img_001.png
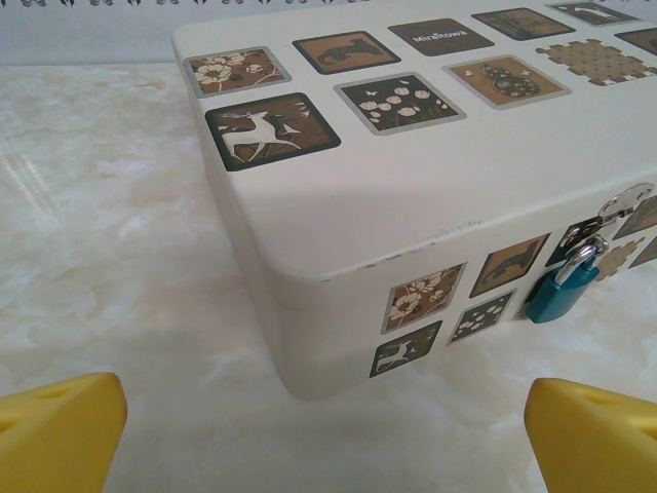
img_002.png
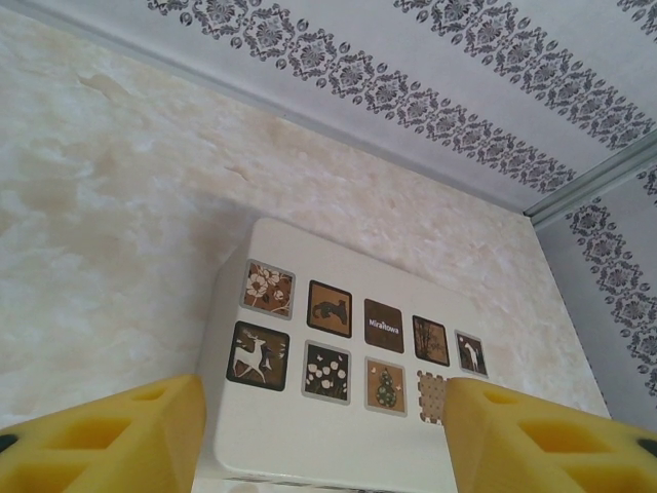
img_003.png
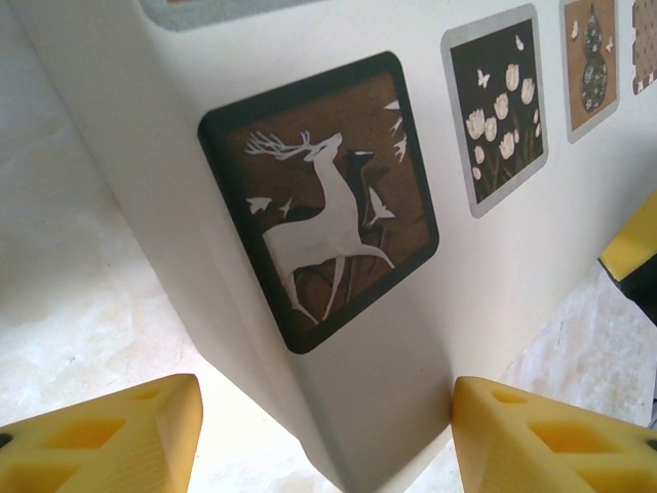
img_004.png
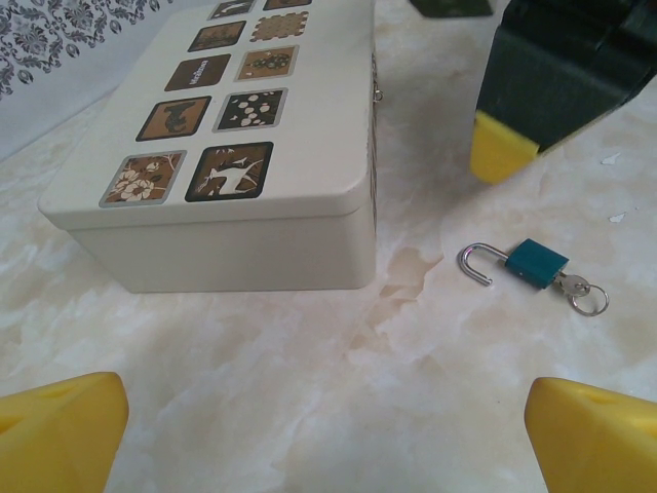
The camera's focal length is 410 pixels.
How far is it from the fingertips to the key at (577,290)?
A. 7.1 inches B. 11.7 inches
A. 7.1 inches
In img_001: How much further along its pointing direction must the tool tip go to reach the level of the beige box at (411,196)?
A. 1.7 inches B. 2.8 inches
A. 1.7 inches
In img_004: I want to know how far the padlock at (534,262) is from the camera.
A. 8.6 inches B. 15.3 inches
A. 8.6 inches
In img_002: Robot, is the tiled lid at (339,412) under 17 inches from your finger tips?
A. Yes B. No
A. Yes
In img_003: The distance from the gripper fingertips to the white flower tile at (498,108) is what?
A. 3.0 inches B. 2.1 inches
A. 3.0 inches
